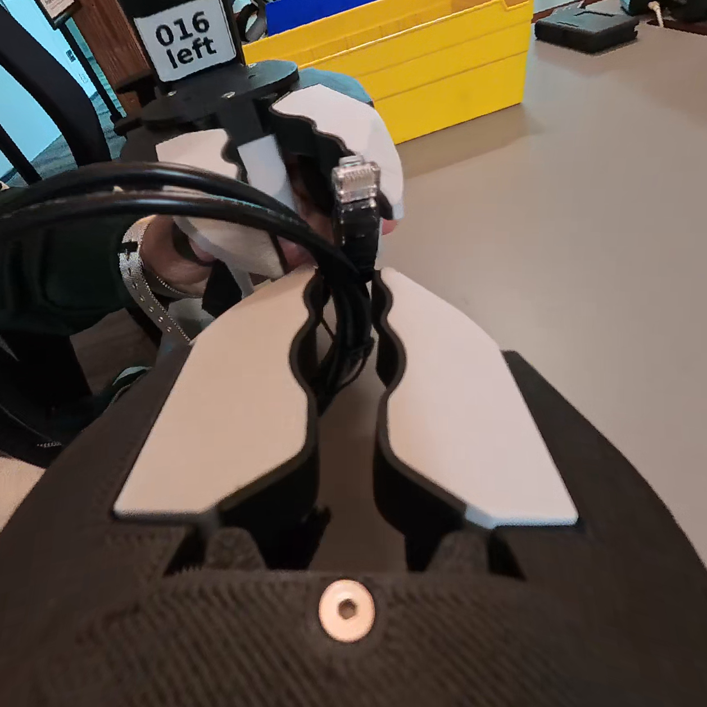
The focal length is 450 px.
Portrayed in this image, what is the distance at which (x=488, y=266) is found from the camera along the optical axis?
290mm

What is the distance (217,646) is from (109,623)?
0.012m

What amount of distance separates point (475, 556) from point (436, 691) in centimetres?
1.7

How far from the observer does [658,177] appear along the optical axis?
30.7cm

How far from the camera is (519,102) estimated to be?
1.442 feet

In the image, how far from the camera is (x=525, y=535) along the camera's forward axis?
67 millimetres

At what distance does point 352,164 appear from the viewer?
0.374 feet

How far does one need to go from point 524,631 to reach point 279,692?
26mm

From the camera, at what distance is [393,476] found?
7.5 cm

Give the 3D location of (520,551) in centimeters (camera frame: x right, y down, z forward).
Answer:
(2.2, 2.5, 6.5)

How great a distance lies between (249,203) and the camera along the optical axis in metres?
0.106

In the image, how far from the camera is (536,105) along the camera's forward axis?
0.431 m

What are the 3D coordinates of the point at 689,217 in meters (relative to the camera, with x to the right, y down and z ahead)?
(0.208, -0.087, 0.273)

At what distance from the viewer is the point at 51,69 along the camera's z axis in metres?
1.026

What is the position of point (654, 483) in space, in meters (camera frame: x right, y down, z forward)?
(0.116, 0.047, 0.183)
